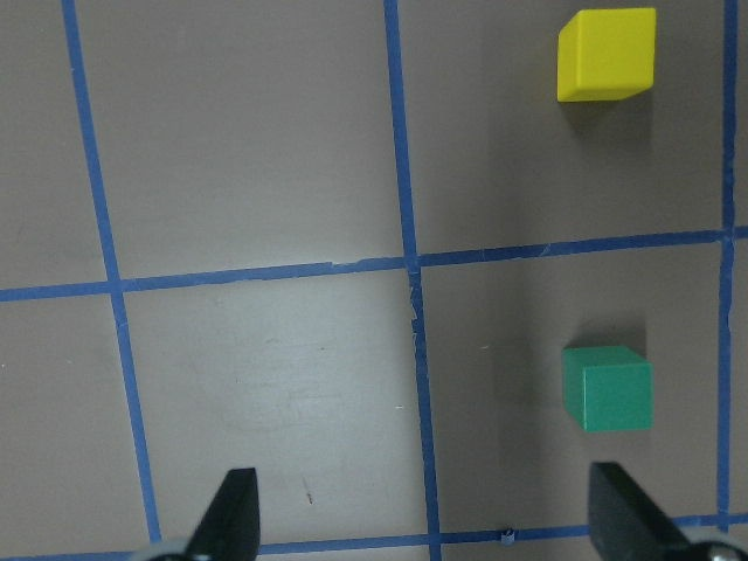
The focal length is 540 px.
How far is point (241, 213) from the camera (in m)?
0.423
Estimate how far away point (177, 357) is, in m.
0.443
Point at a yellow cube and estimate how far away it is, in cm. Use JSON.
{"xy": [605, 46], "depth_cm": 35.0}
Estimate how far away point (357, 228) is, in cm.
42.2
